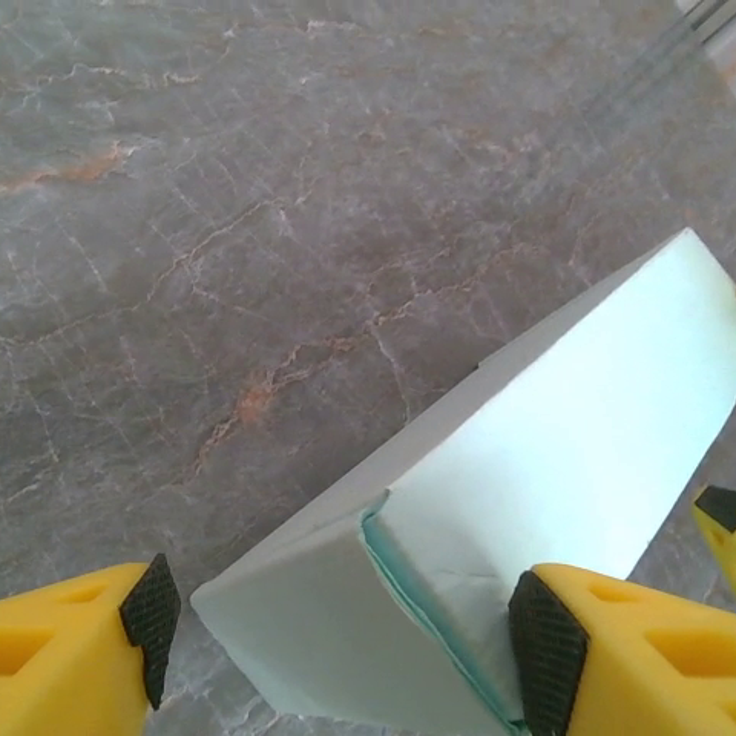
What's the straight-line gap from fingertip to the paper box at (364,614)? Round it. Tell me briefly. Distance from the claw tips to the paper box at (364,614) is estimated at 1 cm.
